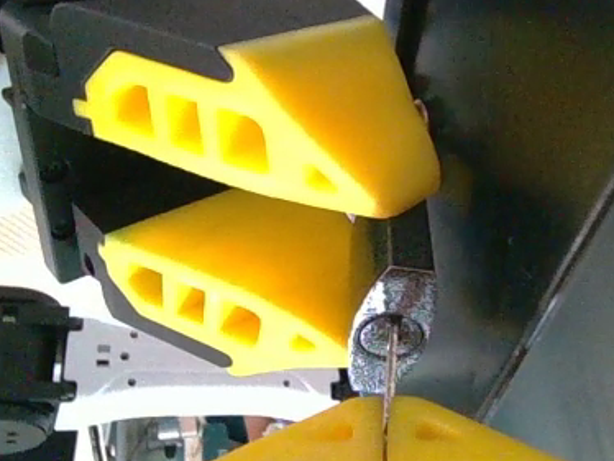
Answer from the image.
Where along the depth axis is the spot at [357, 415], counting from the camera in m? Leave out the unit.
0.085
Along the viewing direction, how far away is the spot at [389, 248] in m? Leave out the unit.
0.100
Calculate the distance from the spot at [74, 351] to the spot at [164, 45]. Report lengths in m. Leave out the unit.
0.388
Camera distance of the spot at [104, 365] in m? Leave out the unit.
0.458
How far away does the spot at [74, 351] sit from the point where this was shot in m? Leave out the unit.
0.456
